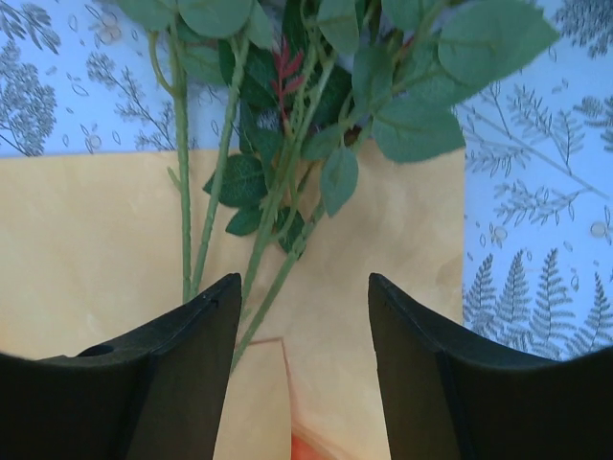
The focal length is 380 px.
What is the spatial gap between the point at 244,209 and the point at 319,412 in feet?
0.457

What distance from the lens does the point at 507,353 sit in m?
0.073

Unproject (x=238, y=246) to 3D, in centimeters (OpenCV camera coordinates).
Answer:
(-4.2, 0.8, 23.2)

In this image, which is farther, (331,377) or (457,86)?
(331,377)

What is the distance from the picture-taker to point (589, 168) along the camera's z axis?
215mm

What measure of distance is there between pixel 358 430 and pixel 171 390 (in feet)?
0.667

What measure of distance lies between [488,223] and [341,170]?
108 millimetres

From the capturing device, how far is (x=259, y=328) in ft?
0.781

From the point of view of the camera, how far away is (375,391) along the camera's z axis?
0.239 m

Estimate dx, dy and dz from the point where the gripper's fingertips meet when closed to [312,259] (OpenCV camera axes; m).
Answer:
(0.005, -0.004, 0.080)

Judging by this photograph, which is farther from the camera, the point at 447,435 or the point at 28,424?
the point at 447,435

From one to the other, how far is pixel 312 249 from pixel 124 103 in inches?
5.72

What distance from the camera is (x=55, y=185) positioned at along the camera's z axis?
0.237m

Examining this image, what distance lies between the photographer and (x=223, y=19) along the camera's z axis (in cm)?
17.5

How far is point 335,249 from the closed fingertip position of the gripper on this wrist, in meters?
0.081

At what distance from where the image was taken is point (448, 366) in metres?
0.065

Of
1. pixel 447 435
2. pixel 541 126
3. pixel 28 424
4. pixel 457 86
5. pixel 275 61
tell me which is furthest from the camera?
pixel 541 126

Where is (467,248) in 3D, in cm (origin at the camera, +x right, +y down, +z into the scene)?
(9.7, 0.9, 22.5)

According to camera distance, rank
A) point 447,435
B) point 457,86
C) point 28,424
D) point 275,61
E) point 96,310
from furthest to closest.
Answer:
1. point 96,310
2. point 275,61
3. point 457,86
4. point 447,435
5. point 28,424

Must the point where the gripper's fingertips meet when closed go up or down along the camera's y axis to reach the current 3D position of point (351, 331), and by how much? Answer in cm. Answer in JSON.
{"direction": "down", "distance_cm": 4.1}

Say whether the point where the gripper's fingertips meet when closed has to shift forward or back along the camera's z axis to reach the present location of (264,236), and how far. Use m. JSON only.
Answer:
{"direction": "forward", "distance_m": 0.062}

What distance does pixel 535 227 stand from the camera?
22.1 cm

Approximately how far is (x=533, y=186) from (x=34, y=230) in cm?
31.1

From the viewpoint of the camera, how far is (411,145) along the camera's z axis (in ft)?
0.516

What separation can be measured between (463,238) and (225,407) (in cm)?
18.5

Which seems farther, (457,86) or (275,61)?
(275,61)

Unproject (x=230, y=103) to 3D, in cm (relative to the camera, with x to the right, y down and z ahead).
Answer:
(-4.0, -6.8, 19.4)
